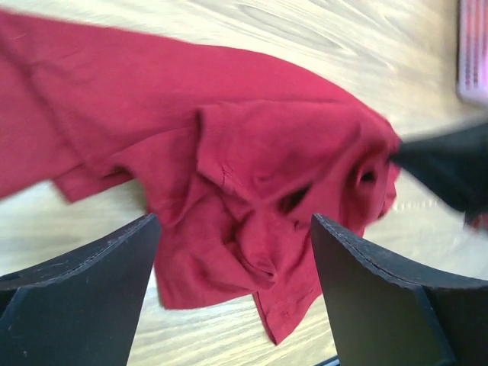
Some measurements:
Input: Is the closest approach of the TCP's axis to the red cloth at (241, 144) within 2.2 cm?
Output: No
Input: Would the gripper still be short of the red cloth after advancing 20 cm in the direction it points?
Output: No
